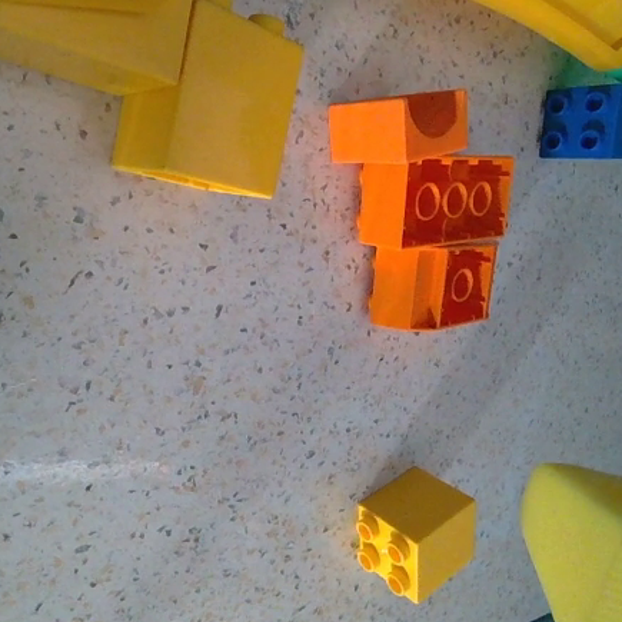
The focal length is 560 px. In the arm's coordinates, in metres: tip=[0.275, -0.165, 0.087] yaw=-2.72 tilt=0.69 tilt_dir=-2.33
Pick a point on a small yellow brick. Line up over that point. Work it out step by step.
Small yellow brick: pixel (416, 531)
Going straight down, the gripper lands at: (79, 359)
Error right in the picture ≈ 0.121 m
Error up in the picture ≈ -0.092 m
Picture right, in the arm's axes = (cos(yaw), sin(yaw)) = (cos(-2.72), sin(-2.72)) = (-0.912, -0.409)
Picture up, in the arm's axes = (-sin(yaw), cos(yaw)) = (0.409, -0.912)
Move = error right * picture right + error up * picture up = 0.121 * (-0.912, -0.409) + (-0.092) * (0.409, -0.912) = (-0.148, 0.034) m
Target = tip + move = (0.275, -0.165) + (-0.148, 0.034) = (0.127, -0.131) m
Distance to move = sqrt((-0.148)^2 + 0.034^2) = 0.152 m
Lined up before the move (within 0.02 m)? 0.152 >= 0.02, so no
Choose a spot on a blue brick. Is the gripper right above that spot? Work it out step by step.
Blue brick: pixel (589, 120)
Going straight down, the gripper lands at: (79, 359)
Error right in the picture ≈ 0.228 m
Error up in the picture ≈ 0.070 m
Picture right, in the arm's axes = (cos(yaw), sin(yaw)) = (cos(-2.72), sin(-2.72)) = (-0.912, -0.409)
Picture up, in the arm's axes = (-sin(yaw), cos(yaw)) = (0.409, -0.912)
Move = error right * picture right + error up * picture up = 0.228 * (-0.912, -0.409) + 0.070 * (0.409, -0.912) = (-0.179, -0.157) m
Target = tip + move = (0.275, -0.165) + (-0.179, -0.157) = (0.096, -0.322) m
Distance to move = sqrt((-0.179)^2 + (-0.157)^2) = 0.238 m
Lined up (within 0.02 m)? 0.238 >= 0.02, so no
